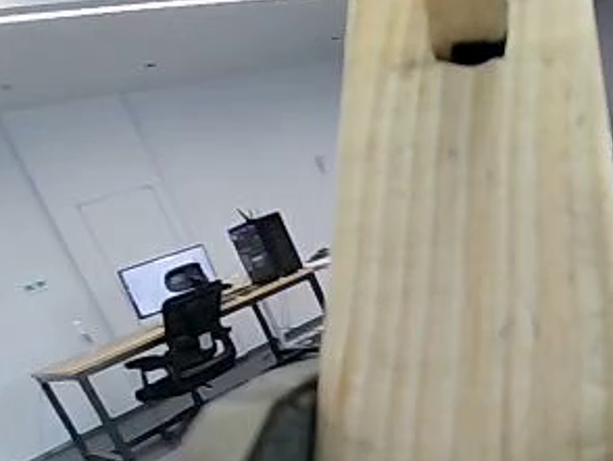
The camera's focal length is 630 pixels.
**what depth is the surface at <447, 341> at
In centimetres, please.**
Depth: 8.3cm.

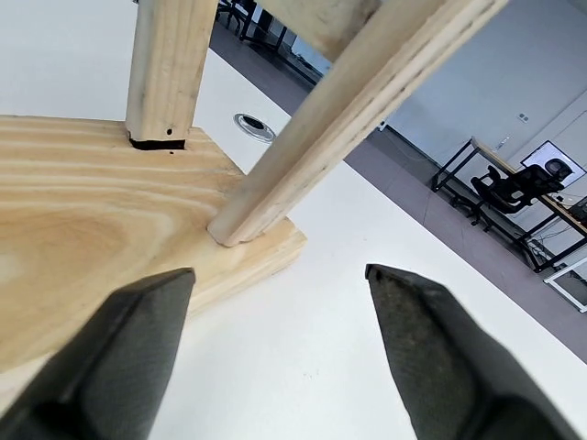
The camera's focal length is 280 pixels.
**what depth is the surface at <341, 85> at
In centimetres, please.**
Depth: 9.7cm.

